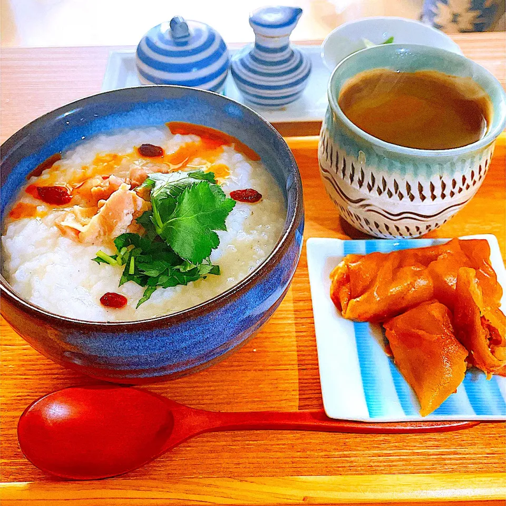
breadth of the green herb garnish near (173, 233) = 1.8 inches
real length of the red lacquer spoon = 7.3 inches
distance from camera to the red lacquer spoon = 13.4 inches
